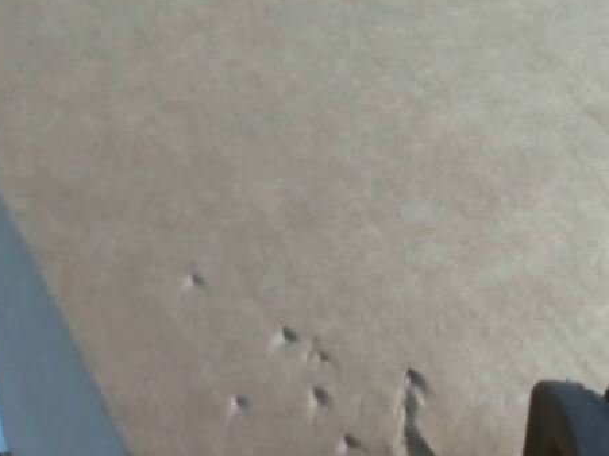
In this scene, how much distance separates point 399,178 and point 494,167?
0.069ft

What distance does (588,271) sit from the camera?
0.499ft

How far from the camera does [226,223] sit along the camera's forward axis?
0.456 ft

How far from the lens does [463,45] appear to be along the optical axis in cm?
18.3

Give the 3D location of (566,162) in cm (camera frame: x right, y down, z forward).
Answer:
(5.2, -1.3, 16.8)

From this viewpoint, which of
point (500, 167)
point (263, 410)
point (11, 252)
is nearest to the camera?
point (263, 410)

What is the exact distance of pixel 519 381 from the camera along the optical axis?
5.27 inches

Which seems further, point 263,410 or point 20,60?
point 20,60

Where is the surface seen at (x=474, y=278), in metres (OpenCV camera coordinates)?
(0.030, 0.009, 0.145)

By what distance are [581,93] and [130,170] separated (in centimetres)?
10.1

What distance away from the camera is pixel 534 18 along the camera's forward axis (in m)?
0.20

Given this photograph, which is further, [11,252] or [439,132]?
[439,132]

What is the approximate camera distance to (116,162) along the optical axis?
0.465 feet

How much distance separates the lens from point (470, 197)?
0.512ft

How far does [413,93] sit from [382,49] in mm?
13

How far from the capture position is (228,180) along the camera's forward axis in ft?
0.48

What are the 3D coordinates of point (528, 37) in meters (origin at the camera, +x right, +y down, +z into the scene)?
(0.050, -0.043, 0.190)

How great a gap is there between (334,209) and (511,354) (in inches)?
1.54

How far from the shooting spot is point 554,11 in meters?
0.20

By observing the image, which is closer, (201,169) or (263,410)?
(263,410)

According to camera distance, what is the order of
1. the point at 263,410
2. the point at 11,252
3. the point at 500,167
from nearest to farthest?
1. the point at 263,410
2. the point at 11,252
3. the point at 500,167

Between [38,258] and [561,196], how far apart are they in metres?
0.10
